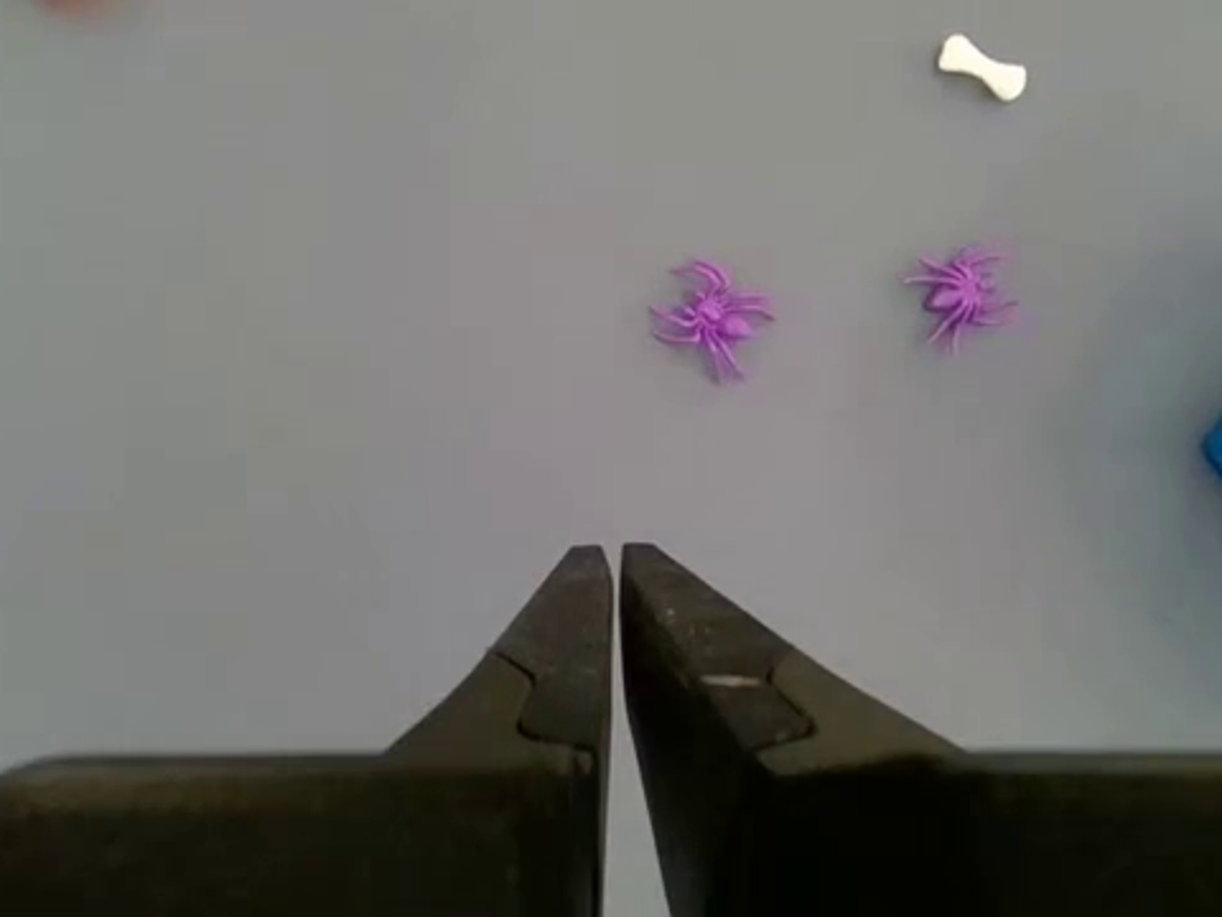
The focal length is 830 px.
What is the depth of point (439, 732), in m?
0.06
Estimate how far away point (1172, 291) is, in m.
0.24
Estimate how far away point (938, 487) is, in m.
0.23
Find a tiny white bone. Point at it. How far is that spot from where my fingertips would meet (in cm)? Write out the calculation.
Where the fingertips would meet: pixel (609, 598), depth ≈ 10.9 cm
Tiny white bone: pixel (981, 67), depth ≈ 22.6 cm
Forward = object depth − fingertip depth = 22.6 − 10.9 = 11.7 cm
Right of the fingertips ≈ 11.4 cm
Down from the fingertips ≈ -12.6 cm
Straight-line distance = √(forward² + right² + down²) = √(11.7² + 11.4² + (-12.6)²) = 20.6 cm
